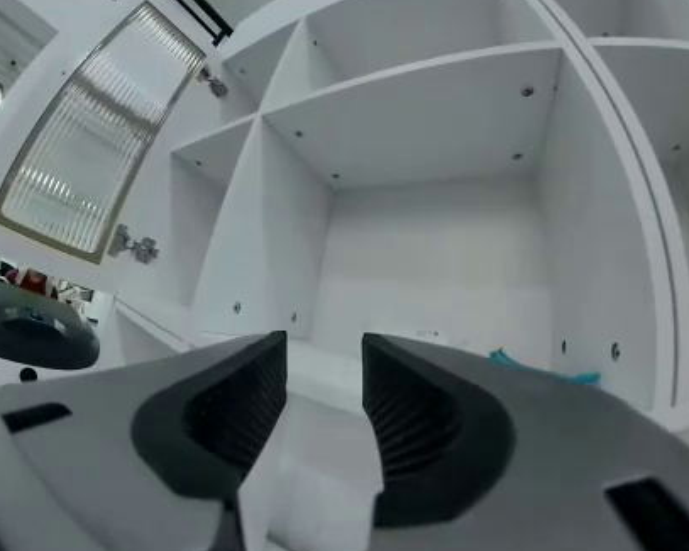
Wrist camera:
Out of the spot at pixel (264, 295) and the spot at pixel (354, 200), closest to the camera is the spot at pixel (264, 295).
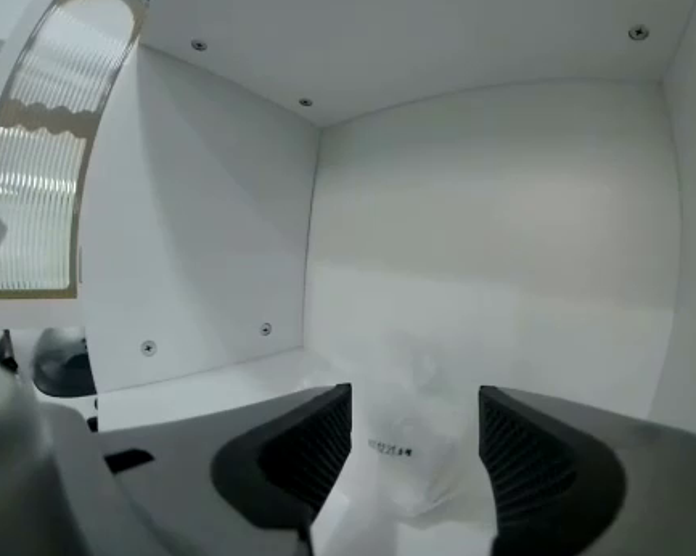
Out of the spot at pixel (415, 129) and the spot at pixel (500, 275), closest to the camera is the spot at pixel (500, 275).
